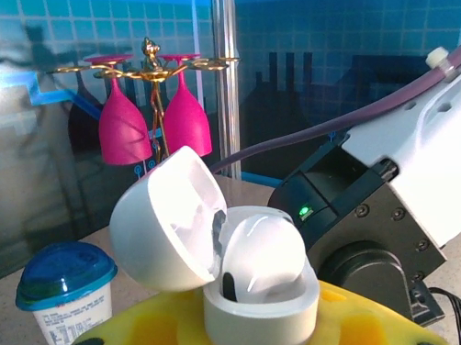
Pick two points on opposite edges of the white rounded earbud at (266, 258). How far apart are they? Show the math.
Real size ≈ 1.7 cm
Endpoints: (222, 258), (305, 258)
Size in pixels = 305 - 222 = 83 px
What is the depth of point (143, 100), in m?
0.714
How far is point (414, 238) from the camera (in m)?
0.158
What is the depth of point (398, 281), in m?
0.147
